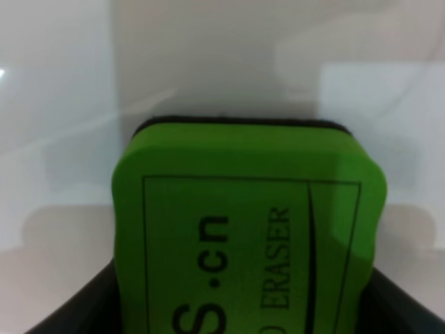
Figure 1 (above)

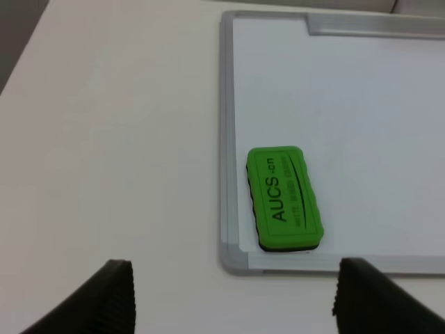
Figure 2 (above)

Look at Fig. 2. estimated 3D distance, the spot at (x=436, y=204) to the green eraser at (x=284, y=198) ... 15.3 centimeters
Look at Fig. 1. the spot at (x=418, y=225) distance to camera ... 11.7 centimeters
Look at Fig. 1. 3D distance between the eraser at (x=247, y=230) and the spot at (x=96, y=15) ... 5.6 centimeters
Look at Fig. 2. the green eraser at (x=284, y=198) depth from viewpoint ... 38.2 centimeters
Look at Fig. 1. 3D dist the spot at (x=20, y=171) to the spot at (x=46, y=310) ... 4.9 centimeters
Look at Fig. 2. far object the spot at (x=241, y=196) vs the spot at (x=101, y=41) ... The spot at (x=101, y=41)
